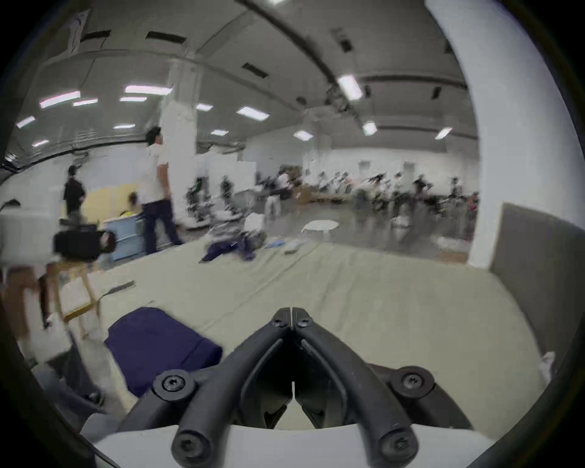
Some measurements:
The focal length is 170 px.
closer one? pixel column 378, row 231 / pixel column 185, row 350
Tell me briefly. Answer: Pretty sure it's pixel column 185, row 350.
How much distance separates the camera from pixel column 311, row 94 in m? Tell me briefly. Answer: Approximately 6.36 m.
What distance separates pixel column 400, row 233 from the camera in m? Tell me briefly. Answer: Depth: 2.62 m.
If I'm looking through this camera, how far away is pixel column 192, row 179 in m? Tell me briefly. Answer: The depth is 4.01 m.
Tell me the distance from the viewpoint to pixel column 444, row 238. Report lengths in m. Tell me briefly. Answer: Close to 2.56 m.
If I'm looking through this camera, how far away is pixel column 181, row 329 in m? Tell me briefly. Answer: The camera is 0.33 m from pixel column 181, row 329.
